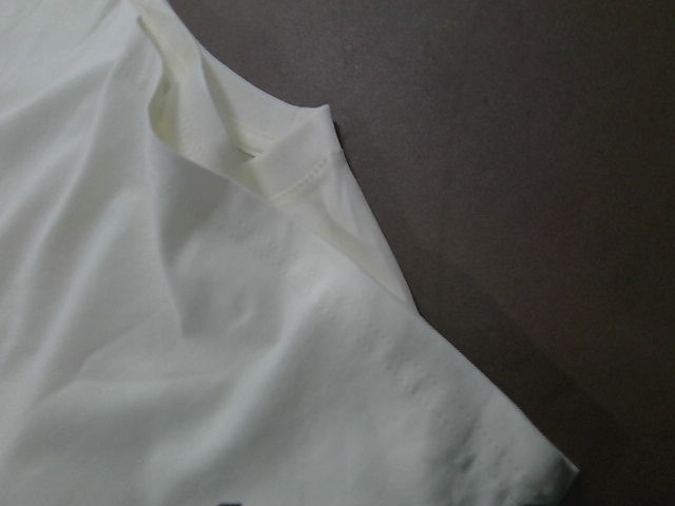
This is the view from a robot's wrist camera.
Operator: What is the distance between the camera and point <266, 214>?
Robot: about 19.2 cm
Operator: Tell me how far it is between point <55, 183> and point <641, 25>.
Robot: about 25.9 cm
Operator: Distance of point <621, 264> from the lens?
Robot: about 16.2 cm
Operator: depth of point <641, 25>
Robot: about 18.0 cm
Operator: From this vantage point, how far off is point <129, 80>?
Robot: about 23.4 cm
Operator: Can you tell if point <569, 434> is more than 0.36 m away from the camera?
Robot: nope
